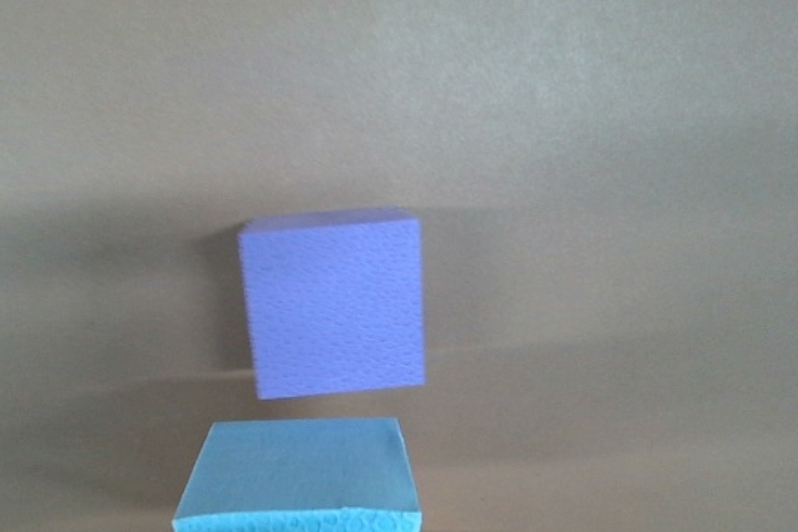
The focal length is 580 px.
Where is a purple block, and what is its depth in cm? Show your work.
Pixel: (330, 278)
Edge pixels: (246, 309), (421, 294)
Span in pixels = √((421 - 246)² + (309 - 294)²) = 176 px
True span ≈ 5.9 cm
Distance = focal length · true span / span in pixels = 580 · 5.9 / 176 = 19.4 cm
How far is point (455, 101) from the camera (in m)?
0.232
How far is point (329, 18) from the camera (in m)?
0.220
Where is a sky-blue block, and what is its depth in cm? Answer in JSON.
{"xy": [297, 517], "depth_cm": 13.4}
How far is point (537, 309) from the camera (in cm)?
26.2
